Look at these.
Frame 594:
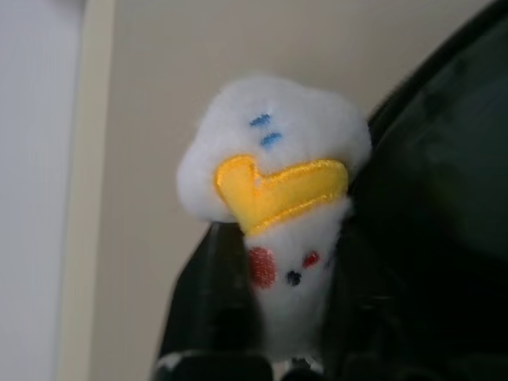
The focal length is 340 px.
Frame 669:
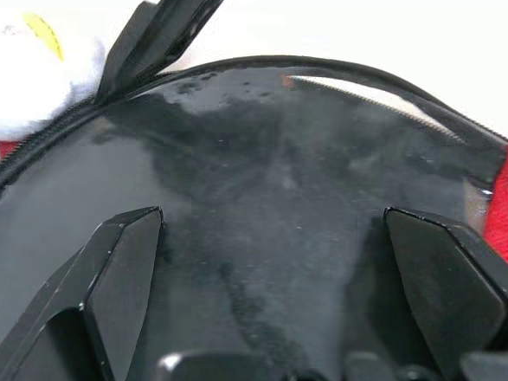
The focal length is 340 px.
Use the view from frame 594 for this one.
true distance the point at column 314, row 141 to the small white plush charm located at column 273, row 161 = 1.1 centimetres.
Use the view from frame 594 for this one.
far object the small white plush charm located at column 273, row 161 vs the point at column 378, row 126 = The point at column 378, row 126.
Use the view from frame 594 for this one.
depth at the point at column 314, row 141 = 7.4 centimetres.
